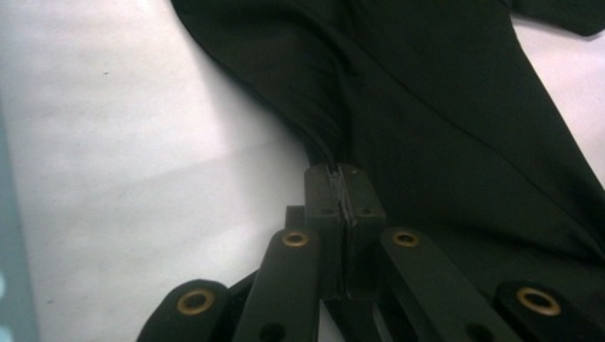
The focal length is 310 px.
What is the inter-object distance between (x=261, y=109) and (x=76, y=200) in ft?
0.272

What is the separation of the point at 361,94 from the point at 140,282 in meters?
0.139

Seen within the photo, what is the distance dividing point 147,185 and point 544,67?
28.8 centimetres

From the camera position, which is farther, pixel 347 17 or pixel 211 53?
pixel 347 17

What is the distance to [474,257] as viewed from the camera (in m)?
0.174

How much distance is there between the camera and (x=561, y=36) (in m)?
0.259

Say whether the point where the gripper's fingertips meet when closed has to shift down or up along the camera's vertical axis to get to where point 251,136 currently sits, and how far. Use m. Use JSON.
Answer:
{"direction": "up", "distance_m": 0.024}

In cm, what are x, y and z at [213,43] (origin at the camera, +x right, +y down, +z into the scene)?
(-4.3, -6.2, 14.9)

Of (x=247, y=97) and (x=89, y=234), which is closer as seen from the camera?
(x=89, y=234)

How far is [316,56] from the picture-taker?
0.171 meters

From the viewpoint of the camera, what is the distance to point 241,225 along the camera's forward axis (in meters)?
0.131

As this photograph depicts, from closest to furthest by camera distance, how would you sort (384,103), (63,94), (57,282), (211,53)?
(57,282)
(63,94)
(211,53)
(384,103)

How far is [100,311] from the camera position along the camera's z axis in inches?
4.19

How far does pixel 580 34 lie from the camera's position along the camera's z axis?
0.877 feet

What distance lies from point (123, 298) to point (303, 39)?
14.8cm

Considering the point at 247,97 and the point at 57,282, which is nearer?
the point at 57,282

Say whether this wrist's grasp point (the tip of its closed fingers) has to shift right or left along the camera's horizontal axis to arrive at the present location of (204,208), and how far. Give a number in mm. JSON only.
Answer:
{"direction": "left", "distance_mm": 50}

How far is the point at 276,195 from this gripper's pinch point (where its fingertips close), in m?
0.034

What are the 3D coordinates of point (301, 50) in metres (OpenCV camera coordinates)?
(-0.001, -0.066, 0.168)

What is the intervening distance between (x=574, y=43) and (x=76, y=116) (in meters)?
0.360

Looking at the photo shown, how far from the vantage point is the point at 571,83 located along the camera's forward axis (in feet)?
0.797

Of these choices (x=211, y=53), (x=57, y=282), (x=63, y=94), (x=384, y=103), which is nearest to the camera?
(x=57, y=282)

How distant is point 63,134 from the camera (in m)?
0.121

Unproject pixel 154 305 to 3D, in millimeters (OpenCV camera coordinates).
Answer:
(-54, 49, 112)

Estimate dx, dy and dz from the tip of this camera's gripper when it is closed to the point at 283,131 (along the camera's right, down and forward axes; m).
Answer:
(-0.019, -0.026, 0.031)

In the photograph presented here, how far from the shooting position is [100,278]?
110 millimetres

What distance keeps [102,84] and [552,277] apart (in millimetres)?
261
